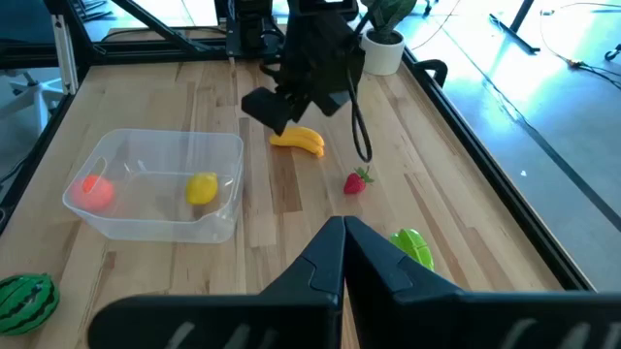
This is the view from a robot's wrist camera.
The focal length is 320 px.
From the camera's angle, does the strawberry at (x=359, y=178) head right if it's pushed at the lemon? Answer: no
Which way would you flick the lemon, right or left from the camera's view, to widen its gap to the banana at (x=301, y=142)? Answer: left
